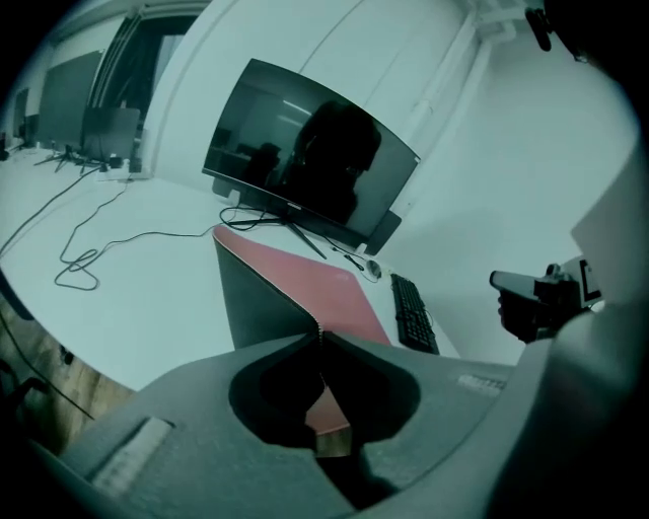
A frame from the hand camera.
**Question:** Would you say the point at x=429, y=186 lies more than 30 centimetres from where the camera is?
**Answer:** Yes

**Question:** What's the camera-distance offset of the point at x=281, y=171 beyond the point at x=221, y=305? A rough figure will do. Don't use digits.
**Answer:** Nineteen centimetres

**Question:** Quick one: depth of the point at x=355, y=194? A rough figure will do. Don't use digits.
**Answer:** Forty-eight centimetres

